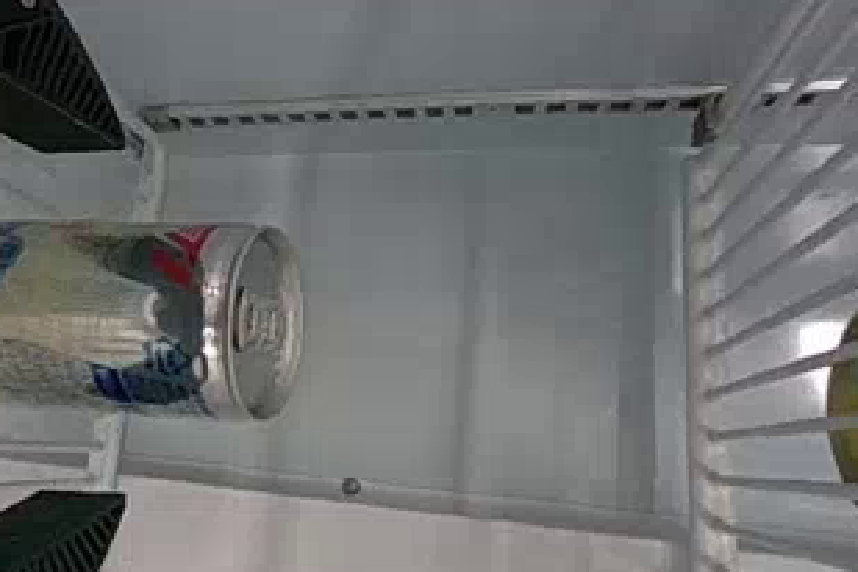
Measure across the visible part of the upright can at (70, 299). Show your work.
Actual size ≈ 4.9 cm
Edge pixels: (69, 404), (72, 221)
Size in pixels = √((72 − 69)² + (404 − 221)²) = 183 px
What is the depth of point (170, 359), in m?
0.14
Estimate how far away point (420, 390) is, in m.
0.30
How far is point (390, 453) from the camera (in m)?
0.30
